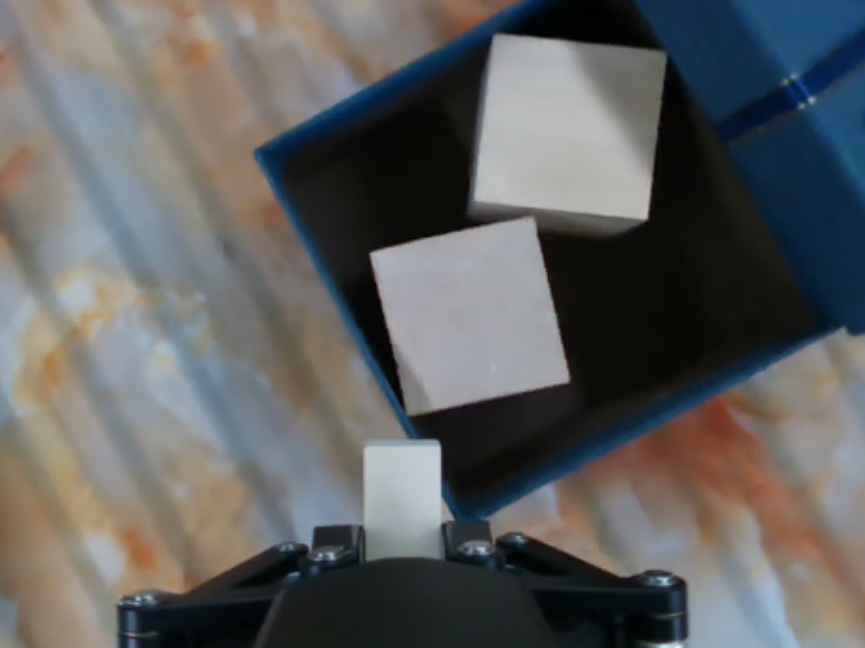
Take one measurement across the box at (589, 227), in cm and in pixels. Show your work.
Real size ≈ 17.6 cm
Edges: (363, 352), (848, 87)
Size in pixels = √((848 - 363)² + (352 - 87)²) = 553 px
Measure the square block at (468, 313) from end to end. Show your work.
Real size ≈ 5.9 cm
Edges: (451, 235), (488, 400)
Size in pixels = √((488 - 451)² + (400 - 235)²) = 169 px
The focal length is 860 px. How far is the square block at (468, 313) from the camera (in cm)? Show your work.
Depth = focal length · real size / size in pixels = 860 · 5.9 / 169 = 30.0 cm
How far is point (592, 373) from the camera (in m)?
0.358
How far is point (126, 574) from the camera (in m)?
0.366
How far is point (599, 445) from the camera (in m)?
0.293
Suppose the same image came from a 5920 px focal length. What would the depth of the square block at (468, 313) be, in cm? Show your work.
Depth = focal length · real size / size in pixels = 5920 · 5.9 / 169 = 206.7 cm
